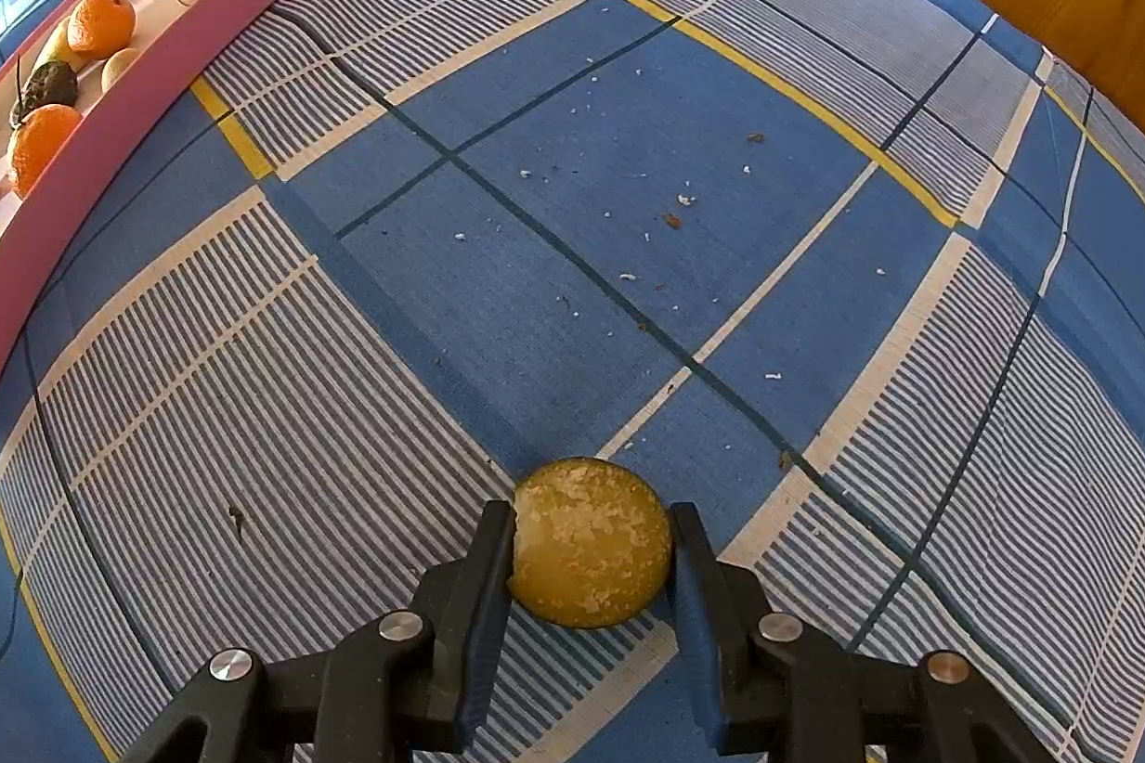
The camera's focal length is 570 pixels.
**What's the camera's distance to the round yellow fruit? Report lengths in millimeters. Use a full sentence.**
Relative to the camera, the round yellow fruit sits at a depth of 98 mm.

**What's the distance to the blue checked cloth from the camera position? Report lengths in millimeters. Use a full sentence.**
Looking through the camera, the blue checked cloth is about 171 mm away.

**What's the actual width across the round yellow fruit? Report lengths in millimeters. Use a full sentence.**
The round yellow fruit is approximately 29 mm in width.

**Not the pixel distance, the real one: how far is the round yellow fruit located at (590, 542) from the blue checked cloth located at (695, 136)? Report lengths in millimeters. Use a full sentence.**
The real-world distance between the round yellow fruit and the blue checked cloth is approximately 133 mm.

